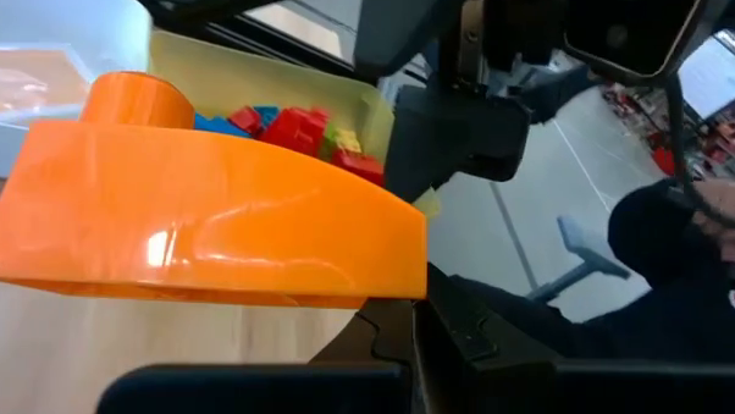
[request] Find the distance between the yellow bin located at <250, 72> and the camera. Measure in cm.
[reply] 39.7 centimetres
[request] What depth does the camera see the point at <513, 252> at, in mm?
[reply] 2286 millimetres
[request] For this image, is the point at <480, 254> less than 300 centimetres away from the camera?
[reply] Yes
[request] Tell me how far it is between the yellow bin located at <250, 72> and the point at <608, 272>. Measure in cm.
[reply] 96.7 centimetres
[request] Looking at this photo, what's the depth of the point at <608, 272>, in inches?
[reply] 38.2 inches
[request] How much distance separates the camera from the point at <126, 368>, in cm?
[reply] 23.9 centimetres
